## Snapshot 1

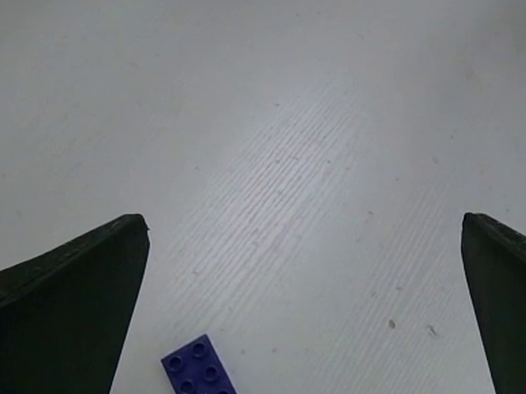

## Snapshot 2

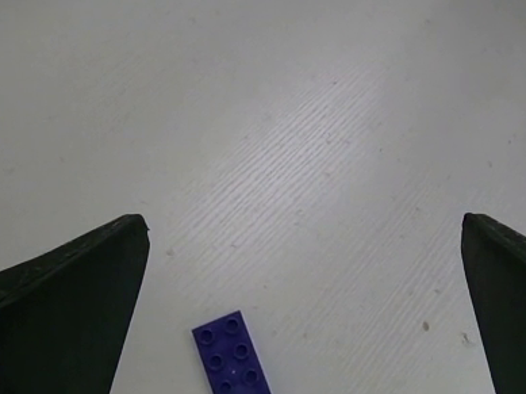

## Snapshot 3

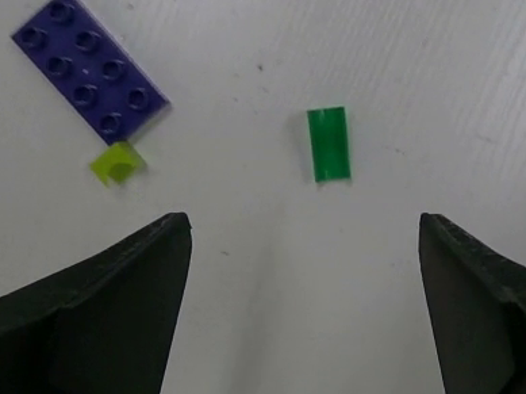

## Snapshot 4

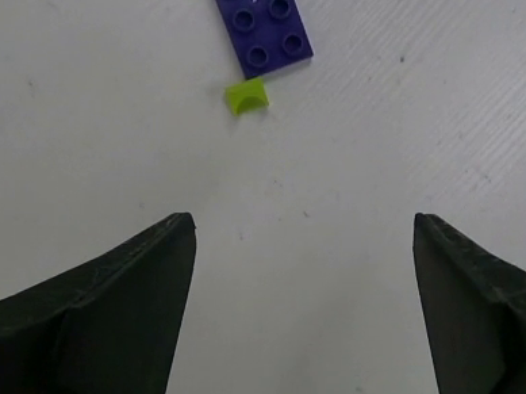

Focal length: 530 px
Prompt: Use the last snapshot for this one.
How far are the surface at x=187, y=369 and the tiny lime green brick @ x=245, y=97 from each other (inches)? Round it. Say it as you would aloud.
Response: five inches

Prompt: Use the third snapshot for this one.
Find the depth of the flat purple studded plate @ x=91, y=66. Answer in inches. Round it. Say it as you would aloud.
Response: nine inches

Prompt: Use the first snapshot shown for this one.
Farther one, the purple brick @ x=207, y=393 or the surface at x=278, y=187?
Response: the surface at x=278, y=187

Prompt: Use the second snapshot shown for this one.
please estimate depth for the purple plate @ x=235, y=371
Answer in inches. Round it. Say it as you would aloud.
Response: thirteen inches

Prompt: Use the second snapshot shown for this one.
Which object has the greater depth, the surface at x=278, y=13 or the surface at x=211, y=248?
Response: the surface at x=278, y=13

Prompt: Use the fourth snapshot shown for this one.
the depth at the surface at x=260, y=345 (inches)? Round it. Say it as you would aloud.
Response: ten inches

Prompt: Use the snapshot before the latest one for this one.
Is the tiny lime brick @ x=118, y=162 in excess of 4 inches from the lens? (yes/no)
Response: yes

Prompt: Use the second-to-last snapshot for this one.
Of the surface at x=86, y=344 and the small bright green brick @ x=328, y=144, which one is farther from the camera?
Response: the small bright green brick @ x=328, y=144

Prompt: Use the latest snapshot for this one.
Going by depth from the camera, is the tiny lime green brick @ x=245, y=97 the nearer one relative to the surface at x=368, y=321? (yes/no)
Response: yes

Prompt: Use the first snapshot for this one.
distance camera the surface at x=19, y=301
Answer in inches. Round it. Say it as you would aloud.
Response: four inches

